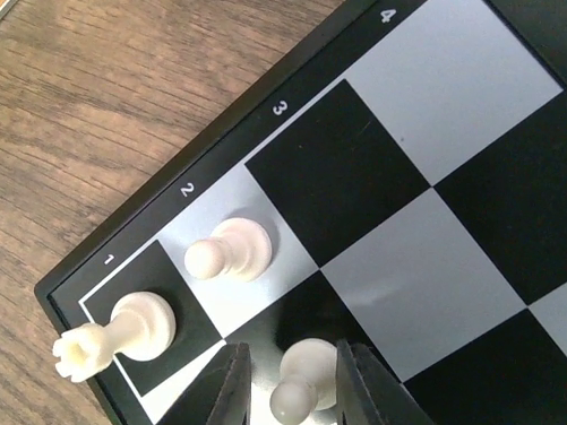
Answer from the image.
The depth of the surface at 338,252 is 10.3 centimeters.
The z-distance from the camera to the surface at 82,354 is 9.4 centimeters.
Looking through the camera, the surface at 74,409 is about 15.0 centimeters away.
